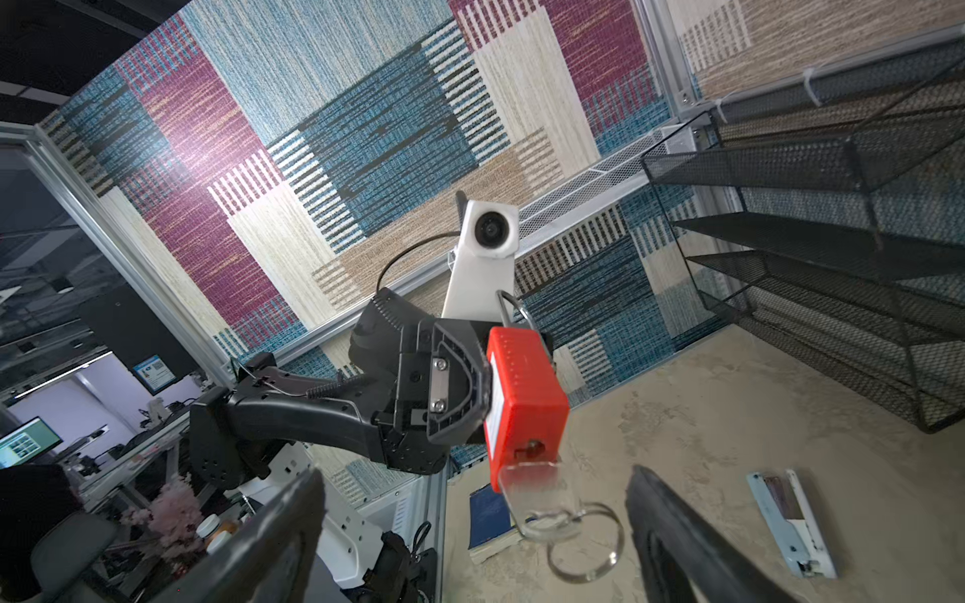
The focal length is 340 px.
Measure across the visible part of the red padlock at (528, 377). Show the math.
True size ~ 4.8 cm
Endpoints: (525, 461), (530, 329)
Size in the image = sqrt((530 - 525)**2 + (461 - 329)**2) = 132 px
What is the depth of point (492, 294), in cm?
22.6
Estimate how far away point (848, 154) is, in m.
0.255
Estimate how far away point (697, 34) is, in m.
0.525
